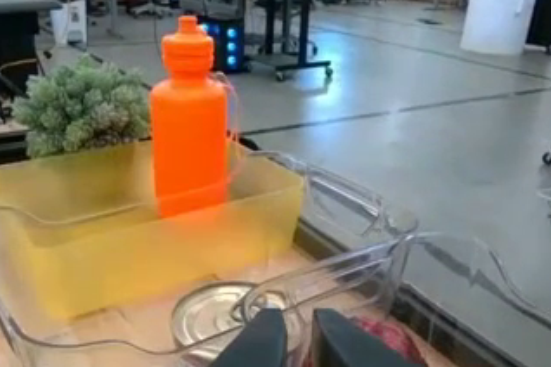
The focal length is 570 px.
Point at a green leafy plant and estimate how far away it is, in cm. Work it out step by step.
Pixel: (80, 111)
Edge pixels: (73, 66), (88, 148)
Size in the image = √((88 - 73)² + (148 - 66)²) = 83 px
True size ≈ 8.6 cm
Depth = focal length · true size / size in the image = 570 · 8.6 / 83 = 59.1 cm
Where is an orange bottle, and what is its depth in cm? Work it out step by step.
Pixel: (187, 96)
Edge pixels: (151, 115), (227, 115)
Size in the image = 227 - 151 = 76 px
True size ≈ 7.2 cm
Depth = focal length · true size / size in the image = 570 · 7.2 / 76 = 54.0 cm
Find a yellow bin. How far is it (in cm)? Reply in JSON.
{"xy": [103, 255], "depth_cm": 42.2}
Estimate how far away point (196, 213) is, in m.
0.453
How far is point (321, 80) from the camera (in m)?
4.958
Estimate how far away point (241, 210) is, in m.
0.476
